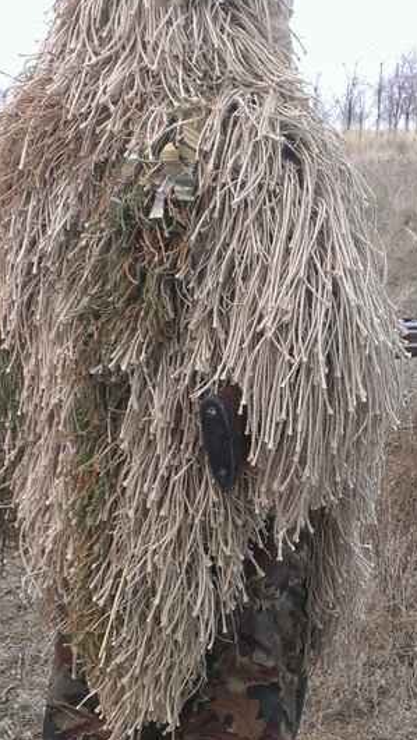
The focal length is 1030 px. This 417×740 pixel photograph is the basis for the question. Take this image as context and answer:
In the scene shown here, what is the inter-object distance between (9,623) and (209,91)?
2225mm

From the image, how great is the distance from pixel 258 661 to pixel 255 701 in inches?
2.8

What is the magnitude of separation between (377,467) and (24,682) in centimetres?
165

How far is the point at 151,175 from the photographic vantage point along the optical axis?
149 centimetres

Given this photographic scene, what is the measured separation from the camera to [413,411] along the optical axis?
167 inches

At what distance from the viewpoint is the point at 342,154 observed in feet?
5.35

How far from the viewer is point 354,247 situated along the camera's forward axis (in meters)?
1.57

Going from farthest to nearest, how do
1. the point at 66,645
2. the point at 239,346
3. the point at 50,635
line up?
the point at 50,635 > the point at 66,645 > the point at 239,346

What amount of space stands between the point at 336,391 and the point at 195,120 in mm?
443

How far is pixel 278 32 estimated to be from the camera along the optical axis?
1.72 m

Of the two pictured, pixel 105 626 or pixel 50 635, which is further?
pixel 50 635

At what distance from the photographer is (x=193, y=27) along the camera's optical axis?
1.60 m

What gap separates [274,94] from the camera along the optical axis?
156 cm

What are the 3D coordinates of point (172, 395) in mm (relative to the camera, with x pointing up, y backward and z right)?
(-39, -1521, -53)

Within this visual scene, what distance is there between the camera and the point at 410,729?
264 cm

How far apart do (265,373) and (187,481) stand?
220 mm

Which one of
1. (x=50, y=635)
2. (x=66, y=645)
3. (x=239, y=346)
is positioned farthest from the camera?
(x=50, y=635)

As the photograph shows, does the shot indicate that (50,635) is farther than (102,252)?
Yes

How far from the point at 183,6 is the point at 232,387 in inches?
23.2

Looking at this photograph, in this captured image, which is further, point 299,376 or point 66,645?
point 66,645

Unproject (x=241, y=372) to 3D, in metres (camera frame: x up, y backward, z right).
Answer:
(0.00, -1.46, 0.05)

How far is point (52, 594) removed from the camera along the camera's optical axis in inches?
70.4

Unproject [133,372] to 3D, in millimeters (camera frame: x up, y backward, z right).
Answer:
(-4, -1557, -113)
